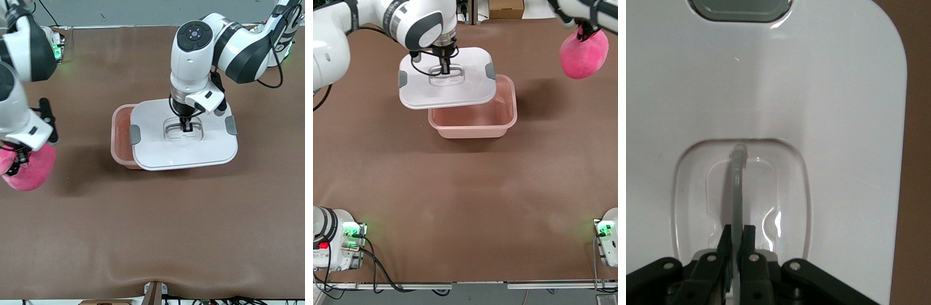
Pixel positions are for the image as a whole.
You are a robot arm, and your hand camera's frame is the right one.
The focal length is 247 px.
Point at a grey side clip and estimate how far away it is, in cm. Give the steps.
Location: (739, 9)
Edge pixels: (696, 11), (787, 11)
Size in pixels = 787 − 696 = 91 px
Physical size ≈ 5.3 cm
Distance = focal length × physical size ÷ size in pixels = 247 × 5.3 ÷ 91 = 14.4 cm
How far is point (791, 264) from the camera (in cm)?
11.2
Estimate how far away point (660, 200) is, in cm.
15.7
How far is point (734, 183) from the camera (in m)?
0.146
